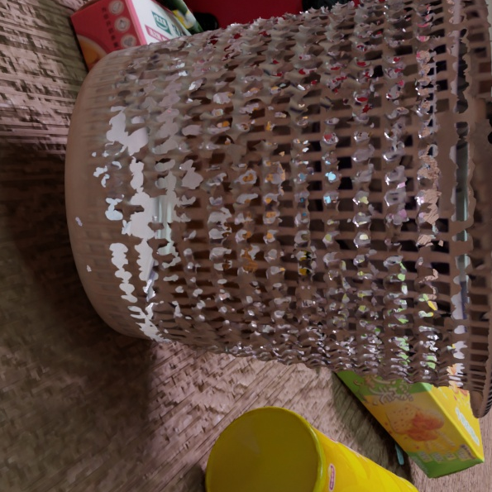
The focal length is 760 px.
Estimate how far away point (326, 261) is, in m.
0.706
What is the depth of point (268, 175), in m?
0.490
